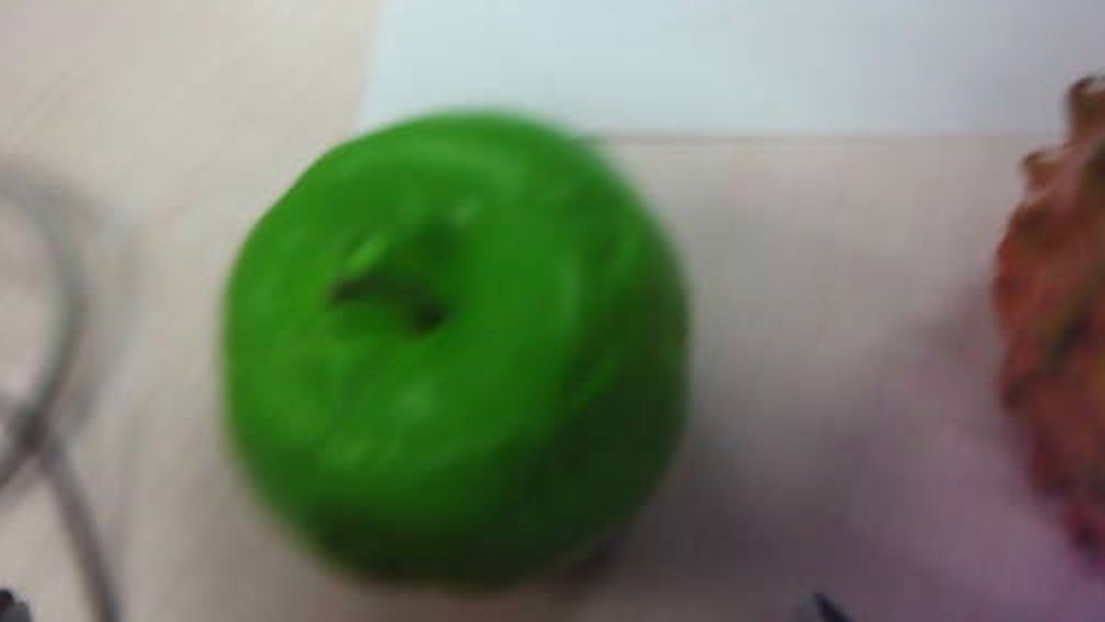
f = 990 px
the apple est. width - 0.074 m
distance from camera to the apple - 0.150 m
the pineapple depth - 0.134 m
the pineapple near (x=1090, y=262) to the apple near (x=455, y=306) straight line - 0.087 m
